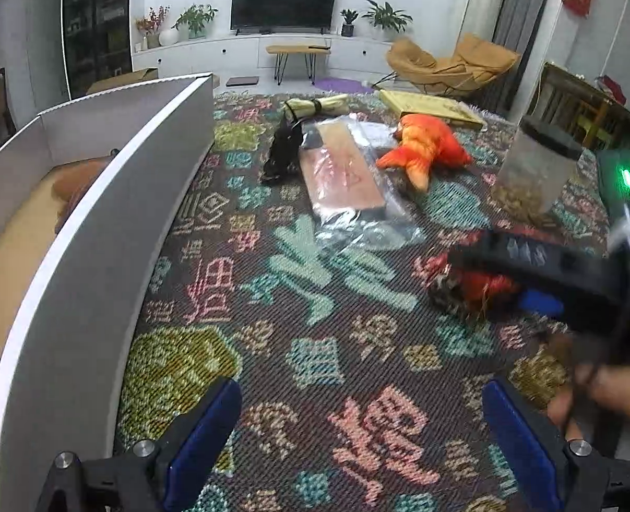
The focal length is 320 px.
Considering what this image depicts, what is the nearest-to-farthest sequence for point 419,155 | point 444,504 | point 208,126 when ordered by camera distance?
1. point 444,504
2. point 419,155
3. point 208,126

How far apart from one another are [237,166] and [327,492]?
1.134 feet

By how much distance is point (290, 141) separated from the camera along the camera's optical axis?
0.337 m

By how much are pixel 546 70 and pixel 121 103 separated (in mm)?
2719

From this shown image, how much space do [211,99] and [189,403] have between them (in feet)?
1.155

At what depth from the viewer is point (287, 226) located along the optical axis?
30.1 centimetres

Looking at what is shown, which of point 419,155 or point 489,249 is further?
point 419,155

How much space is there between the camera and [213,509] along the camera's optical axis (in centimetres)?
13.4

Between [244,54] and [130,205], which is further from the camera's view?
[244,54]

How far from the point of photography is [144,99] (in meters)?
0.343

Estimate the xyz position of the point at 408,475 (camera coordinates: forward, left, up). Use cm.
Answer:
(15.2, -5.2, -12.9)

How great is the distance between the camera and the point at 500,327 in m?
0.231

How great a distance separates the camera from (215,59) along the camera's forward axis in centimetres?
229.6

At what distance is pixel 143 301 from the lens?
0.234 meters

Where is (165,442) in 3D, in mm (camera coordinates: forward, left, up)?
(69, 42, -47)

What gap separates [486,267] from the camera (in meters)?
0.155

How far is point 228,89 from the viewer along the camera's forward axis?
7.265 ft

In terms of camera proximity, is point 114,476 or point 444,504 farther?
point 444,504

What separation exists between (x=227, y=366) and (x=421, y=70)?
2.072m

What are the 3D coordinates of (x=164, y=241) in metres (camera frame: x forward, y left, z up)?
(0.279, 0.141, 0.016)

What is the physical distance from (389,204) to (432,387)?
0.178m

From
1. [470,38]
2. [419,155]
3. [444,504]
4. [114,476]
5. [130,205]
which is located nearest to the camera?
[114,476]

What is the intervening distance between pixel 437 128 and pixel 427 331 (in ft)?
0.923
